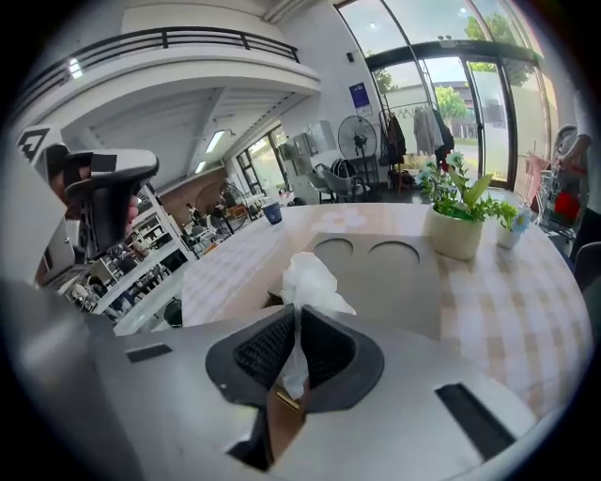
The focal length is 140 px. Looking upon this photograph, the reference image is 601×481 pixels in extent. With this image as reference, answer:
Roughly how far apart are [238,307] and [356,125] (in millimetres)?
3276

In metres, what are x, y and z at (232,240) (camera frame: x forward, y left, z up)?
(0.659, 0.336, -0.009)

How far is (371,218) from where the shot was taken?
40.8 cm

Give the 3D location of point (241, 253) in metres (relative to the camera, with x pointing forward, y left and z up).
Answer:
(0.500, 0.217, -0.055)

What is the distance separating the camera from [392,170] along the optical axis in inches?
88.12

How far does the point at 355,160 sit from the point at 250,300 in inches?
120.39

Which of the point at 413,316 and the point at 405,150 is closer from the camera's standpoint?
the point at 413,316

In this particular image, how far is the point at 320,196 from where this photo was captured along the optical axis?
8.114 feet

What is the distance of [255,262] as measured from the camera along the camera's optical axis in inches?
16.31

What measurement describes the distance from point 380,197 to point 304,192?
1890 mm

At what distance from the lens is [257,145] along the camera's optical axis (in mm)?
4477

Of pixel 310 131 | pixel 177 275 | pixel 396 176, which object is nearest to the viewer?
pixel 177 275

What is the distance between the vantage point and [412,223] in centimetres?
31.6

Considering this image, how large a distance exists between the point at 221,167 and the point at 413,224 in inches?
292.51

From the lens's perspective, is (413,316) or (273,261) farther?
(273,261)

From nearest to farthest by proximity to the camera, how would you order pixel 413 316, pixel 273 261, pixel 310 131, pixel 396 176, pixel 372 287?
pixel 413 316 < pixel 372 287 < pixel 273 261 < pixel 396 176 < pixel 310 131

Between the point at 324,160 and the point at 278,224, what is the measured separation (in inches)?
107.07

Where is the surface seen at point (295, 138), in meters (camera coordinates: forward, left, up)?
(2.742, 0.120, 2.178)

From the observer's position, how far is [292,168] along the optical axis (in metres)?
3.339

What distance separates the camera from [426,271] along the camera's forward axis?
0.171m

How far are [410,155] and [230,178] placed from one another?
674.4 cm

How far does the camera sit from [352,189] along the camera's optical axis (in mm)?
1538
